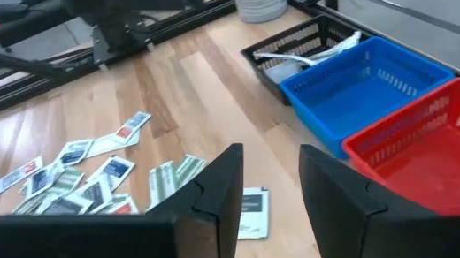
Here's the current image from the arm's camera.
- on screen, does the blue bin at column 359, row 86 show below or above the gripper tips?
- Above.
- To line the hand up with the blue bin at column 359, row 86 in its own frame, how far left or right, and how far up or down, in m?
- 0.145m to the right / 0.057m down.
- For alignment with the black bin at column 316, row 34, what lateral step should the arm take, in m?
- 0.104m to the right.
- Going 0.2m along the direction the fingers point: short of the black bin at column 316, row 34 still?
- Yes.
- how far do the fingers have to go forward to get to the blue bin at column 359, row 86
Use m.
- 0.278m.
